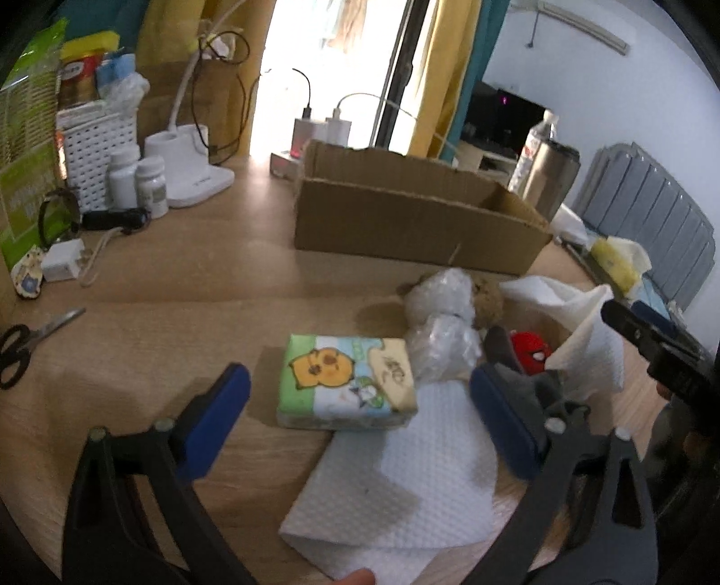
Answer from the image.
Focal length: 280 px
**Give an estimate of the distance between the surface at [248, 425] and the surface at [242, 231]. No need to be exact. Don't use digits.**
eighteen centimetres

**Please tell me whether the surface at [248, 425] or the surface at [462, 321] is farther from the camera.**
the surface at [462, 321]

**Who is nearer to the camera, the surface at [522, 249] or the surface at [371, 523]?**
the surface at [371, 523]

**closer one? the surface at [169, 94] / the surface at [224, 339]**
the surface at [224, 339]

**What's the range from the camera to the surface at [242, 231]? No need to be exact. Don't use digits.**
twenty-four centimetres

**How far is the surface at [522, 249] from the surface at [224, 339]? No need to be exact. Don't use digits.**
twenty-eight centimetres

